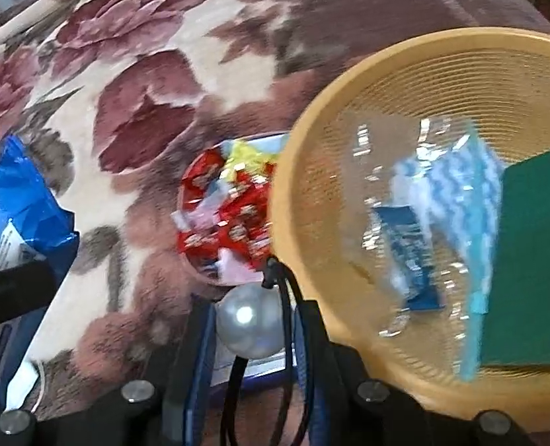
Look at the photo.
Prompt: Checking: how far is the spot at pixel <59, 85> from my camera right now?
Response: around 64.9 cm

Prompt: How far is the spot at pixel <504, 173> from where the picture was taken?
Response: around 27.2 cm

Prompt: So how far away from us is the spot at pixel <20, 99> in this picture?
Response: around 70.7 cm

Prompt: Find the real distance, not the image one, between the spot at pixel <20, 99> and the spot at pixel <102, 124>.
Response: around 37.1 cm

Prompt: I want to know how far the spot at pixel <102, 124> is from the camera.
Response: around 51.5 cm

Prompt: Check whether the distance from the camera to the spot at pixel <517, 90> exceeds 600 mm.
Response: nope

